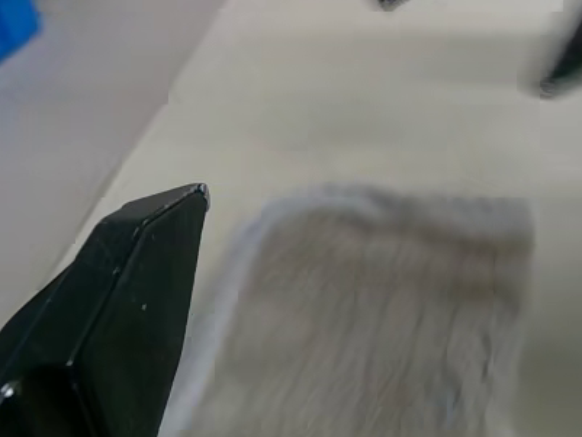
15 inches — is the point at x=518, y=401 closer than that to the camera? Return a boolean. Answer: true
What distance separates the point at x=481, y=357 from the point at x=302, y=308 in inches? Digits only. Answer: 2.9
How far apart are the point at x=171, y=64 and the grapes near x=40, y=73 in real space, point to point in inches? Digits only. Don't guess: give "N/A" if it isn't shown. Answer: N/A
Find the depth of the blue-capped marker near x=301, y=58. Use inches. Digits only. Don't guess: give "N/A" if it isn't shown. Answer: N/A
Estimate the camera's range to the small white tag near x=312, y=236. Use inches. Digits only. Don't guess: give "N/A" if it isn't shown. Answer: N/A
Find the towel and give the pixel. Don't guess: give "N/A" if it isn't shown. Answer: x=378, y=334
